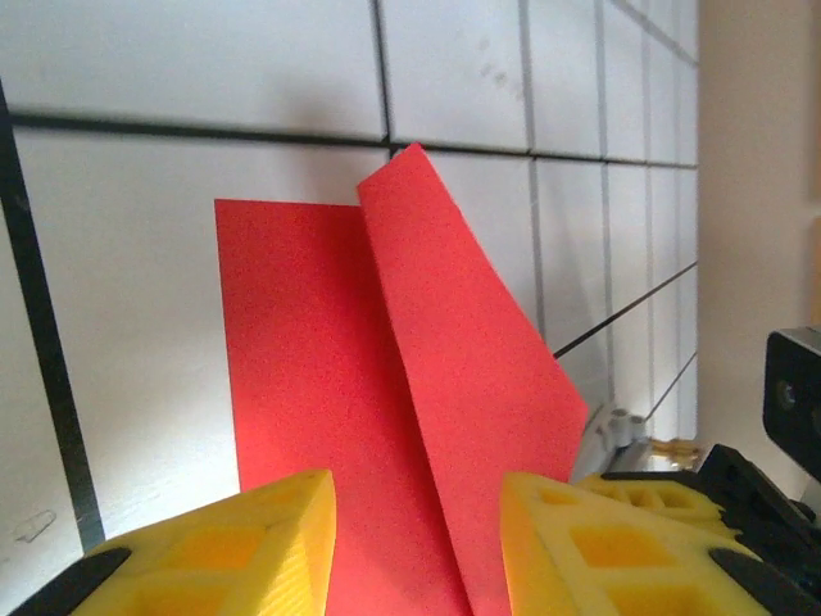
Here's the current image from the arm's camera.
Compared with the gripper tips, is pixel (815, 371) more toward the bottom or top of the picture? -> Pixel (815, 371) is nearer the top of the picture than the gripper tips.
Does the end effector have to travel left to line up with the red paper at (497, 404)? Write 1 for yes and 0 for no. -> 0
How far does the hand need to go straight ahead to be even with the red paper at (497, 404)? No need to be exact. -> 5 cm or so.
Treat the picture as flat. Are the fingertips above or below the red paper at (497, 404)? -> In the picture, the fingertips are below the red paper at (497, 404).
